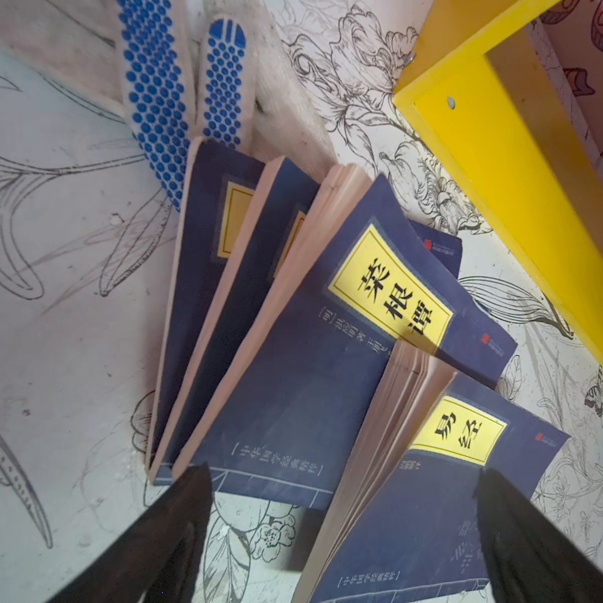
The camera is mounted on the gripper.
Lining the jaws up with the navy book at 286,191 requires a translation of 22 mm left and 60 mm up.
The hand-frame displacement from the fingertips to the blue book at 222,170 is 48 mm left, 68 mm up and 87 mm forward.
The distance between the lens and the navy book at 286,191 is 143 mm.
